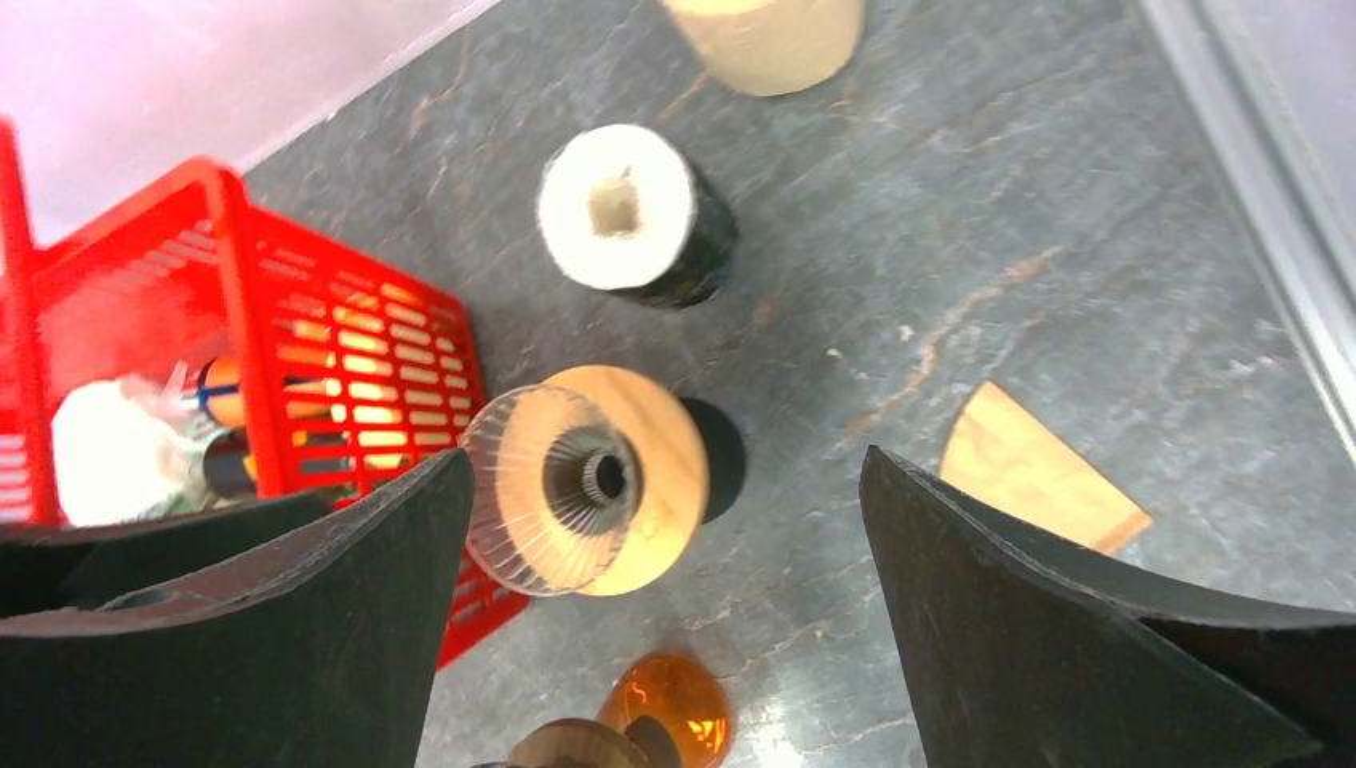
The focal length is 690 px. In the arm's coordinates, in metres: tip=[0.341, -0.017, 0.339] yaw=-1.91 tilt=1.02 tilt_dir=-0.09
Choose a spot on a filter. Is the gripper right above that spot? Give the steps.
Filter: at (552, 456)
Spot straight below the gripper: (859, 449)
Offset right in the image ≈ -0.136 m
Offset up in the image ≈ 0.000 m
Image right, in the arm's axes = (cos(yaw), sin(yaw)) = (cos(-1.91), sin(-1.91)) = (-0.333, -0.943)
Image up, in the arm's axes = (-sin(yaw), cos(yaw)) = (0.943, -0.333)
Move = offset right × image right + offset up × image up = -0.136 × (-0.333, -0.943) + 0.000 × (0.943, -0.333) = (0.045, 0.128) m
Target = tip + move = (0.341, -0.017) + (0.045, 0.128) = (0.386, 0.111) m
Length of the move = √(0.045² + 0.128²) = 0.136 m
Lined up (within 0.02 m)? 0.136 ≥ 0.02, so no
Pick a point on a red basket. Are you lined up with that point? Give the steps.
Red basket: at (191, 279)
Spot straight below the gripper: (859, 449)
Offset right in the image ≈ -0.401 m
Offset up in the image ≈ 0.116 m
Image right, in the arm's axes = (cos(yaw), sin(yaw)) = (cos(-1.91), sin(-1.91)) = (-0.333, -0.943)
Image up, in the arm's axes = (-sin(yaw), cos(yaw)) = (0.943, -0.333)
Move = offset right × image right + offset up × image up = -0.401 × (-0.333, -0.943) + 0.116 × (0.943, -0.333) = (0.243, 0.340) m
Target = tip + move = (0.341, -0.017) + (0.243, 0.340) = (0.584, 0.323) m
Length of the move = √(0.243² + 0.340²) = 0.418 m
Lined up (within 0.02 m)? 0.418 ≥ 0.02, so no
